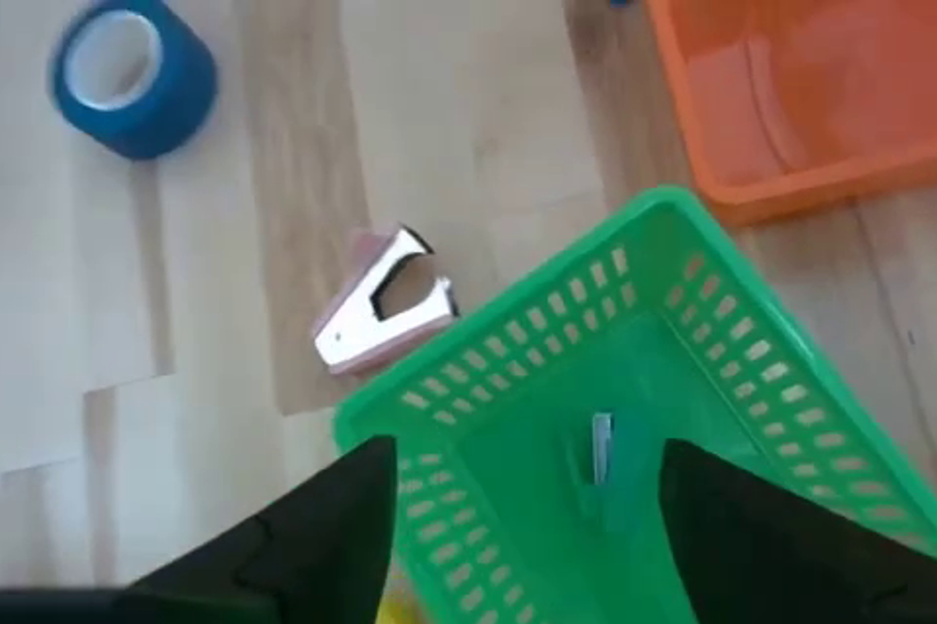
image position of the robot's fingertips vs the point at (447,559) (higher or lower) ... Higher
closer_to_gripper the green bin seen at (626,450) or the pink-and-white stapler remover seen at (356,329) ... The green bin
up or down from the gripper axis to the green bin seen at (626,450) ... Down
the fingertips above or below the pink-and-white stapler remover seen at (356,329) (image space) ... Below
